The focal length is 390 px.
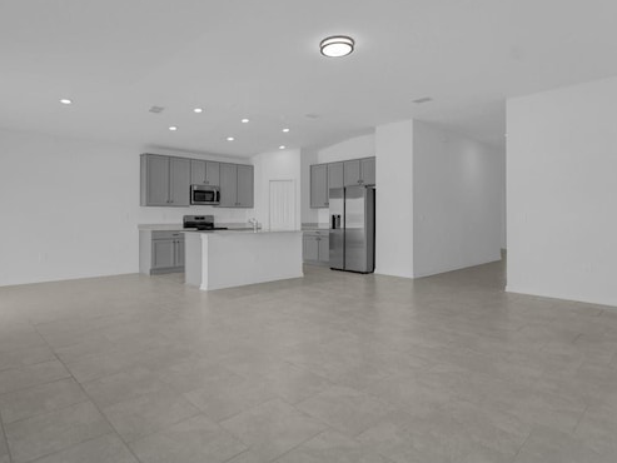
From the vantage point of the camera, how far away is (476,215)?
8.80 metres

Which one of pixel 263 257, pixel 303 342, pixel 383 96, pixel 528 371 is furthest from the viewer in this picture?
pixel 263 257

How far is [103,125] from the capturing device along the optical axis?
6226mm

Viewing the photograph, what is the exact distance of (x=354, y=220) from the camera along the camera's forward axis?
7899 millimetres

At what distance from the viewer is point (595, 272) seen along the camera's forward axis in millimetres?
5129

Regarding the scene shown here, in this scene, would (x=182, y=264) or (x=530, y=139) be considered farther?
(x=182, y=264)

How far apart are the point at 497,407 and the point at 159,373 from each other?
2.18 metres

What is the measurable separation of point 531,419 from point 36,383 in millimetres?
3058

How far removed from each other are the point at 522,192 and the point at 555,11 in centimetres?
291

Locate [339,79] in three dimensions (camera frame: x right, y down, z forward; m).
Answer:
(0.36, -1.79, 4.58)

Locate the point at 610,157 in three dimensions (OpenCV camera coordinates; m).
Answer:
(3.60, -0.90, 4.97)

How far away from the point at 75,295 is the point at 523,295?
6259mm

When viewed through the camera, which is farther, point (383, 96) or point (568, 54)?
point (383, 96)

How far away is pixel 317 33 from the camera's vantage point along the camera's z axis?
11.0 ft

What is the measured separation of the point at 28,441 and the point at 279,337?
2.08 meters

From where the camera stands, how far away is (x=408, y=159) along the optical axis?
685cm

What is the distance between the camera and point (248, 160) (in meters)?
10.0

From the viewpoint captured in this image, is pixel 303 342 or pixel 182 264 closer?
pixel 303 342

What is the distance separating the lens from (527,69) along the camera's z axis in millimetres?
4478

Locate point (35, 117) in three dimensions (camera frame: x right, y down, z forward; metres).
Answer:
(-4.14, -1.74, 5.58)

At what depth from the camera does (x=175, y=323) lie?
13.3ft

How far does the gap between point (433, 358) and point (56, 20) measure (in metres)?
3.99

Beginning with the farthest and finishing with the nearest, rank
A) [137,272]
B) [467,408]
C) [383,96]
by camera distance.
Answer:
[137,272]
[383,96]
[467,408]
